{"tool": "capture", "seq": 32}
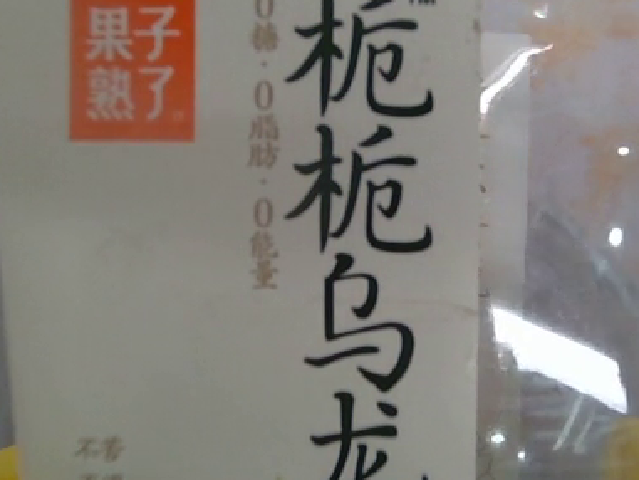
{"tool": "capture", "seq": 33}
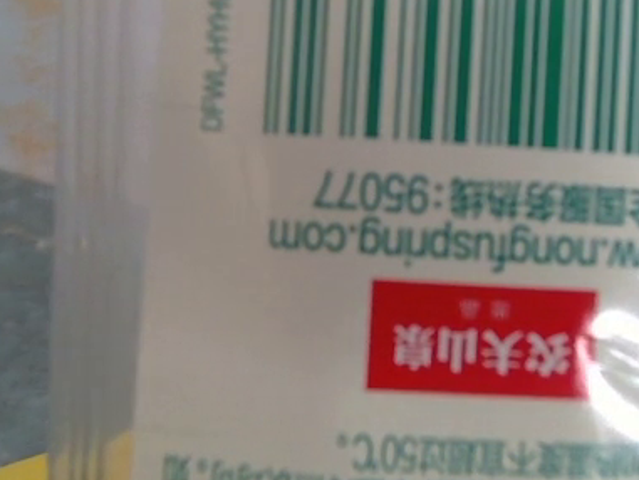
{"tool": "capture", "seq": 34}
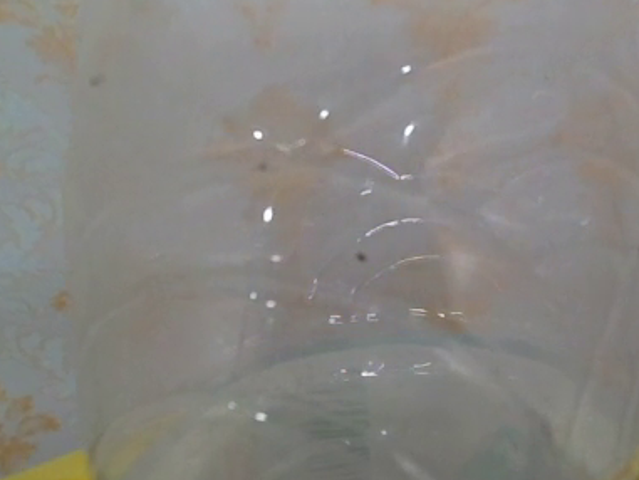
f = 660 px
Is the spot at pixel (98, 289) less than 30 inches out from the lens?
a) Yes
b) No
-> a
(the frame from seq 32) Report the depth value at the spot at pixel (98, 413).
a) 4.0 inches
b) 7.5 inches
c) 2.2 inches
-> c
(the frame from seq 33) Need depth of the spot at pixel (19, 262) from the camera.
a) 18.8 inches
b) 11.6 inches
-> a
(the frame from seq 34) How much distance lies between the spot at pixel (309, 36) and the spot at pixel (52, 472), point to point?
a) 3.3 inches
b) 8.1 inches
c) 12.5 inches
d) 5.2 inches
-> b
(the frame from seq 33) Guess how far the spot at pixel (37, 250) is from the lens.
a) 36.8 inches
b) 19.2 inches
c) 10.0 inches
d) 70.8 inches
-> b
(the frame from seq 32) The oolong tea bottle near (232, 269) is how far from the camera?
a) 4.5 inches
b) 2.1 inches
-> b
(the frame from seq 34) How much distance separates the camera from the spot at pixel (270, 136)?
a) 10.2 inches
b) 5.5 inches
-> a
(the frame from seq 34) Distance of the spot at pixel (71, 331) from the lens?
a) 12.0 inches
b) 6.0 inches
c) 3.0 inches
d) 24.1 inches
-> a
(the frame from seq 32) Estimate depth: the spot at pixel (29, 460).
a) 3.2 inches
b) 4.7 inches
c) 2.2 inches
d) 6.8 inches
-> c
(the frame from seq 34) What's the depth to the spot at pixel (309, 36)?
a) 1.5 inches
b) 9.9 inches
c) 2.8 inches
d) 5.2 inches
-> b
